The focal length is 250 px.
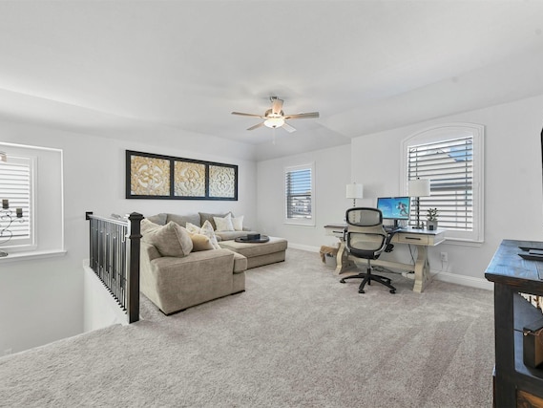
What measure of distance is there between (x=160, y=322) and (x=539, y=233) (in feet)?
14.2

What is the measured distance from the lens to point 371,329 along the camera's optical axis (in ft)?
7.47

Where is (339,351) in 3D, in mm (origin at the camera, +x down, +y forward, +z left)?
(1126, 1925, -511)

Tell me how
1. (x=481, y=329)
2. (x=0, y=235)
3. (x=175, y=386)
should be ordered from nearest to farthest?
(x=175, y=386)
(x=481, y=329)
(x=0, y=235)

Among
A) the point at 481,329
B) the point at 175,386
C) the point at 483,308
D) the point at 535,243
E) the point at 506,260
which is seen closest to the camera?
the point at 506,260

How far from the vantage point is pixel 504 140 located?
328 centimetres

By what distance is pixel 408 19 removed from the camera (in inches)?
79.9

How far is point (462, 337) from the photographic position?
2.17 meters

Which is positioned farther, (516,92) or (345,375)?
(516,92)

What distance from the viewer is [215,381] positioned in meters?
1.55

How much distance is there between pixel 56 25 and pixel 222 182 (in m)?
4.54

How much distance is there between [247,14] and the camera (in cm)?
192

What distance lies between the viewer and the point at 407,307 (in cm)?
279

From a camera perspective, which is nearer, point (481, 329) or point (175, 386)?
point (175, 386)

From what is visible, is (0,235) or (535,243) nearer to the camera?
(535,243)

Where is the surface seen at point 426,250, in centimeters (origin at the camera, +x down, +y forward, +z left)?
(63, 342, -205)

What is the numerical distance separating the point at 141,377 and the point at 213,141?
4.79m

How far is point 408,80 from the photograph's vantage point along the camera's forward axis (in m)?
3.06

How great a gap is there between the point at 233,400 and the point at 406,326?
1.72 meters

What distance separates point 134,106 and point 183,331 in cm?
322

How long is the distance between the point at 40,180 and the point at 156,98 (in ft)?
8.20

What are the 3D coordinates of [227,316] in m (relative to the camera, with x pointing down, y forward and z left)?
(1.12, 2.45, 0.45)

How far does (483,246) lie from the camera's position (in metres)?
3.45
